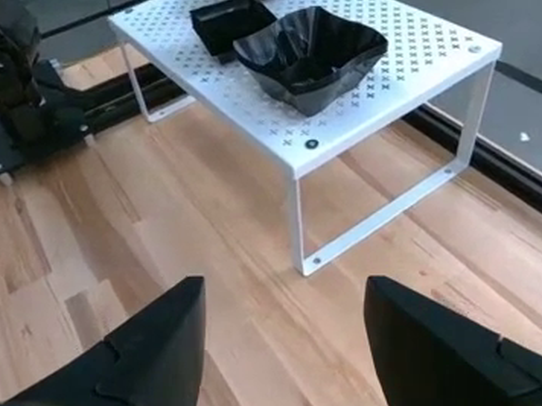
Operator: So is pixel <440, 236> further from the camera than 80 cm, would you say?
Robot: no
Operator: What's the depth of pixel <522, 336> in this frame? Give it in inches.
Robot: approx. 15.0 in
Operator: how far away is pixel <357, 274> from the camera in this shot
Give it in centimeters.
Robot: approx. 43.5 cm
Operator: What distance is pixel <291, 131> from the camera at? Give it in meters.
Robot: approx. 0.360 m
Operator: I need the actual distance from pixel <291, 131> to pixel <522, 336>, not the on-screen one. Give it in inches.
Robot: approx. 9.2 in
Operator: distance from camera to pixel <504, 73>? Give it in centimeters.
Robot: approx. 202.4 cm
